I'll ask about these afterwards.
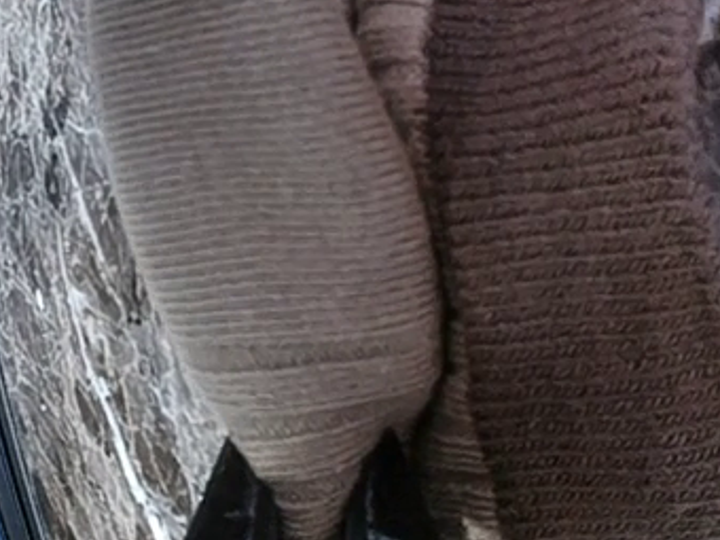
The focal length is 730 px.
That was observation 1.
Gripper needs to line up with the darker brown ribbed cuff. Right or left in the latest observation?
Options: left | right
right
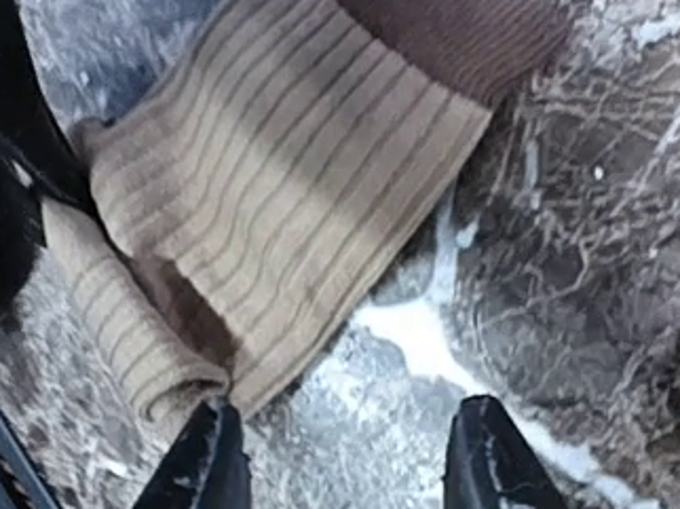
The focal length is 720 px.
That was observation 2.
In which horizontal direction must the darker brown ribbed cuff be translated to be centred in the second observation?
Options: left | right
left
